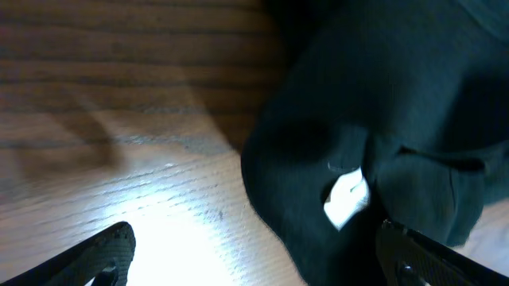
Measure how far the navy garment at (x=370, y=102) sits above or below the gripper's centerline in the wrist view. up by 3.3 cm
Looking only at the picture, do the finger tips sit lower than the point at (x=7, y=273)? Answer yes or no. no
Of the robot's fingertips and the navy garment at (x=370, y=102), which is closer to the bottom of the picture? the robot's fingertips
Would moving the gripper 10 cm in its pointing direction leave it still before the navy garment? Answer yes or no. no
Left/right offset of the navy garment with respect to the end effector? right by 5.9 cm
